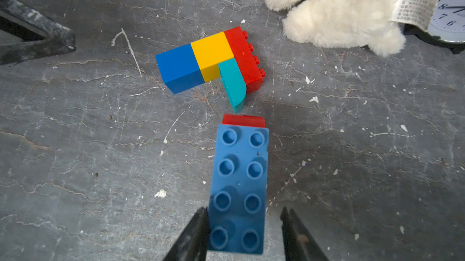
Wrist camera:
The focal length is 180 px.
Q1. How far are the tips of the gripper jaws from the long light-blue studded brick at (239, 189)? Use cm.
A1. roughly 1.7 cm

